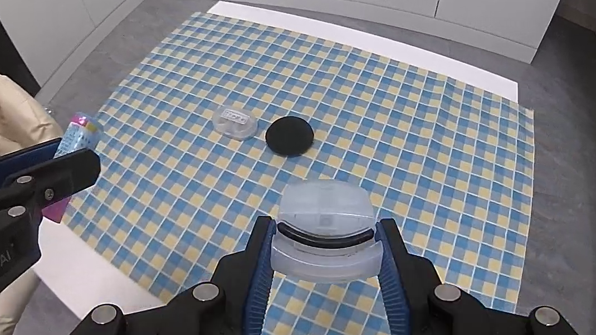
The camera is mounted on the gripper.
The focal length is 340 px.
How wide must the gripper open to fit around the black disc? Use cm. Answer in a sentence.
I'd estimate 5.7 centimetres.

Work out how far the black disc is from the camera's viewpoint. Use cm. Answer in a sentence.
The camera is 40.0 centimetres from the black disc.

